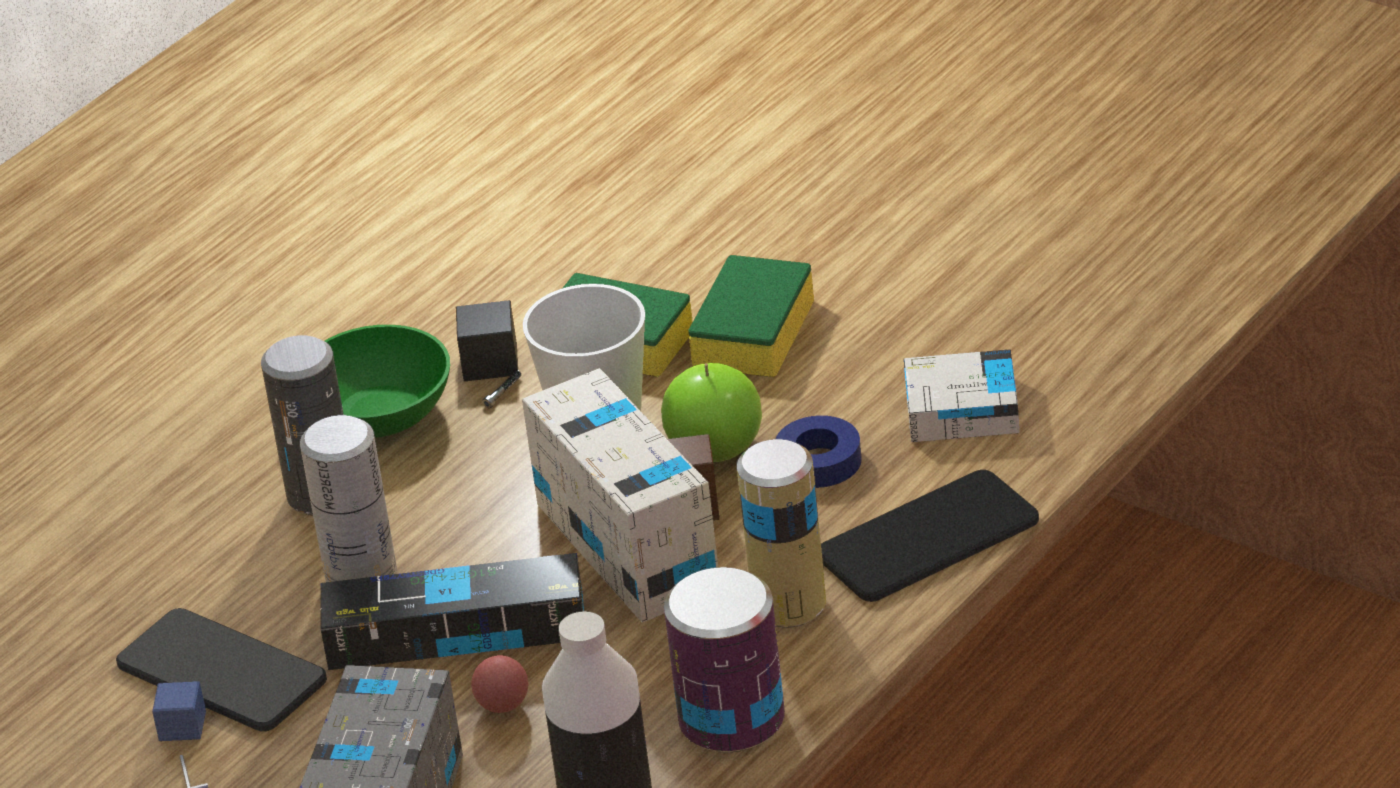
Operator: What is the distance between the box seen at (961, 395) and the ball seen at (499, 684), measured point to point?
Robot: About 0.45 meters.
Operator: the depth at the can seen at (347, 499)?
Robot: About 3.05 meters.
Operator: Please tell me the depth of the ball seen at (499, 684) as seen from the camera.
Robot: About 2.96 meters.
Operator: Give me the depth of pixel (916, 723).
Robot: About 3.92 meters.
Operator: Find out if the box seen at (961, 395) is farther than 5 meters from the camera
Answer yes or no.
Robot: No.
